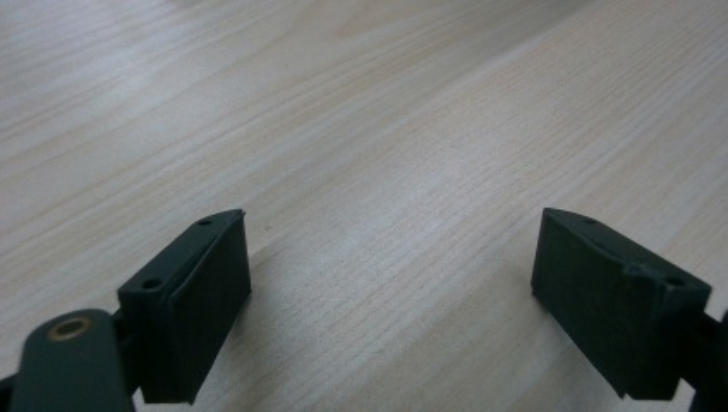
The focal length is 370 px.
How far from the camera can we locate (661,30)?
161mm

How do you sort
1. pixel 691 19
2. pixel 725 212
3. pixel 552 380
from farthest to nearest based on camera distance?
pixel 691 19 > pixel 725 212 > pixel 552 380

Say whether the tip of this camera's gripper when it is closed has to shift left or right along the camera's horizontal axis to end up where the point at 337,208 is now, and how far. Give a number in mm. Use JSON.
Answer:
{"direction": "left", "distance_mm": 18}

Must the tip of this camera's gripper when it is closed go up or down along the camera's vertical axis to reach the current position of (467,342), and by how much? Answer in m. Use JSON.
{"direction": "down", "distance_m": 0.028}

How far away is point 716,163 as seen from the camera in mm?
126

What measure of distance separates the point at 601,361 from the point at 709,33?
0.561 feet

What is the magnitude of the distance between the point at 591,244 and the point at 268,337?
0.079m

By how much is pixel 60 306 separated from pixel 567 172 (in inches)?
6.20

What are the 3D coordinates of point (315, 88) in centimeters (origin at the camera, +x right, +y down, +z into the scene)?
(-1.9, -4.5, 14.1)

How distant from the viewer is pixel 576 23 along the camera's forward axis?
0.531 feet

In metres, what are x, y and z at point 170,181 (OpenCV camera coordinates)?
(-0.063, -0.008, 0.120)

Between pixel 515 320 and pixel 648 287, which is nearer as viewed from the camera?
pixel 648 287

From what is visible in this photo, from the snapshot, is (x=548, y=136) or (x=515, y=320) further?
(x=548, y=136)

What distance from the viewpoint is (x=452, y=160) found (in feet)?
0.412

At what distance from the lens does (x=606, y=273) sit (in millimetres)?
68

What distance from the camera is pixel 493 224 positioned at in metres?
0.114

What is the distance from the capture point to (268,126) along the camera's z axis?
0.132m

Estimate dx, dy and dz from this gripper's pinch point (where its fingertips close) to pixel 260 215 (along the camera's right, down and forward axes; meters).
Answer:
(-0.042, -0.005, 0.001)

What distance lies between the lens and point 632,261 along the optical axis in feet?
0.214

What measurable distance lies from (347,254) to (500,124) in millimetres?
73

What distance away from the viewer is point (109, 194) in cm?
11.8

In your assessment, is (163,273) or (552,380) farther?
(552,380)

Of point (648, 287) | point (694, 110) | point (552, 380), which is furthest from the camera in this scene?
point (694, 110)

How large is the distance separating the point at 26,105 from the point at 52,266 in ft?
0.229

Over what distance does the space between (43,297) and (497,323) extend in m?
0.124

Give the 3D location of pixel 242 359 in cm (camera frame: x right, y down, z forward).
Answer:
(-3.1, 3.9, 9.5)

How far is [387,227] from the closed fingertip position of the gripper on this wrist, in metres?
0.003
